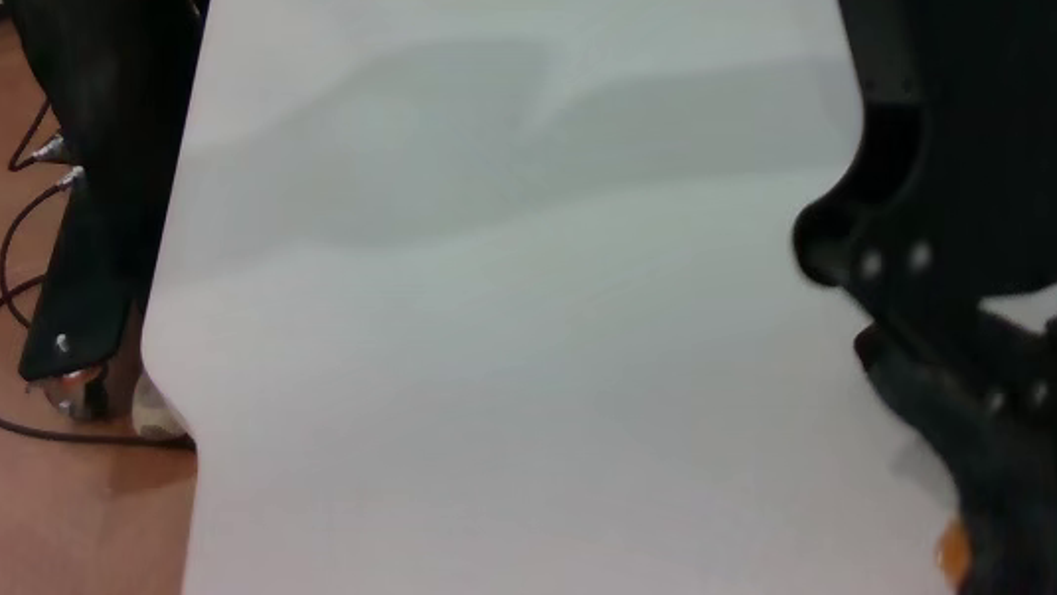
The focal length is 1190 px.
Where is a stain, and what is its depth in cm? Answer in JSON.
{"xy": [953, 546], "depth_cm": 27.2}
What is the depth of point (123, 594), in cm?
122.0
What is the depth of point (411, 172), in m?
0.425
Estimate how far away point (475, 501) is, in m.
0.311
